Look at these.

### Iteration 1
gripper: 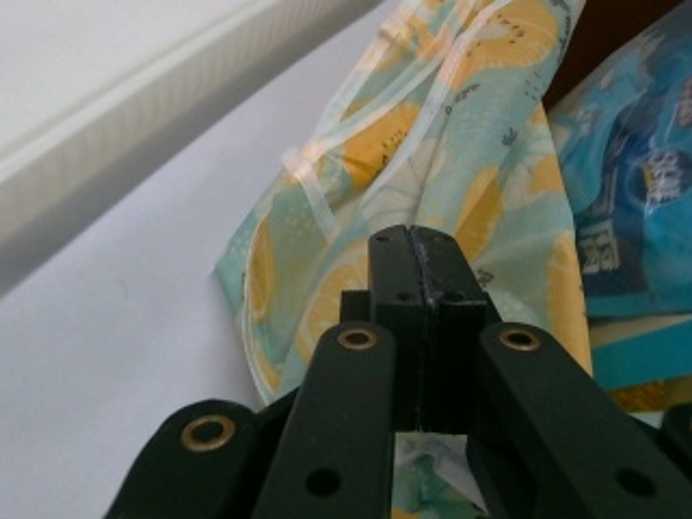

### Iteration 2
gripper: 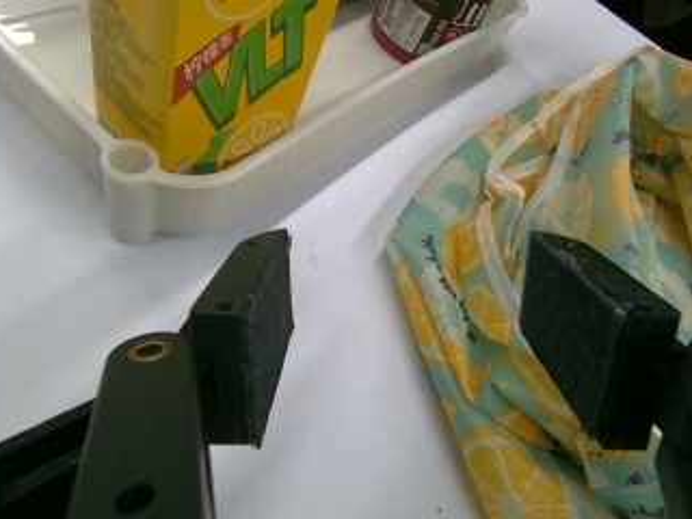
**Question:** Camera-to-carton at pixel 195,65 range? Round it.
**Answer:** 5 inches

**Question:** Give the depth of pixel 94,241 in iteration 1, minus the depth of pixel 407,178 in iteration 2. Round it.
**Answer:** -3 inches

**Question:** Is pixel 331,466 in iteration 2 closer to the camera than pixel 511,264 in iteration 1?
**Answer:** nope

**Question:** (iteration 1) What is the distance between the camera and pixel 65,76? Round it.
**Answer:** 7 inches

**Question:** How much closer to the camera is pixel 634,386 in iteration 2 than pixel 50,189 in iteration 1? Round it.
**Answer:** 3 inches

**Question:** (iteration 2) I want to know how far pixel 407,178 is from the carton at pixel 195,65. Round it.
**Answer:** 5 inches

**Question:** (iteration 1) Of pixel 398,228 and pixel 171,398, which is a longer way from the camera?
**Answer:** pixel 171,398

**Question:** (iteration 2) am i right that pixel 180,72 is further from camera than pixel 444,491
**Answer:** nope

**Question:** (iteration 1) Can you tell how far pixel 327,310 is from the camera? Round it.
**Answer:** 5 inches

